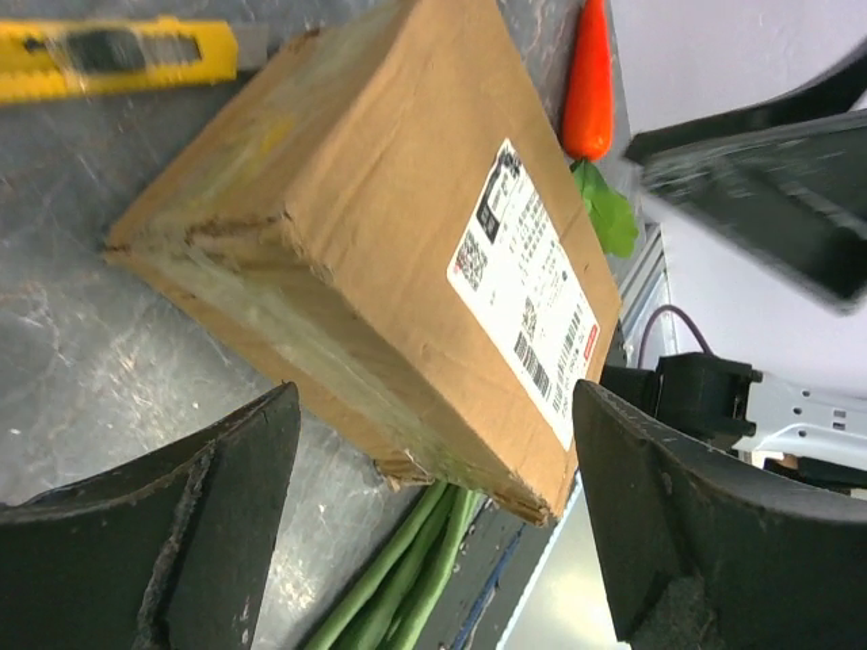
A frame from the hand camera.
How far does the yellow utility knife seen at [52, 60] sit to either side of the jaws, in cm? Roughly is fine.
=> Left: 13 cm.
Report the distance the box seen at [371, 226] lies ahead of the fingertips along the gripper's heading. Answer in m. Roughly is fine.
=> About 0.04 m.
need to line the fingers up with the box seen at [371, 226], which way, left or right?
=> Left.
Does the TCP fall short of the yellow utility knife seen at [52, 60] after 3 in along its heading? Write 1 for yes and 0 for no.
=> 1
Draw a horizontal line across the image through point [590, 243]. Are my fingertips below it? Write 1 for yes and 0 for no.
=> 1.
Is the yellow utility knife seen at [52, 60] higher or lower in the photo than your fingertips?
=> Higher.
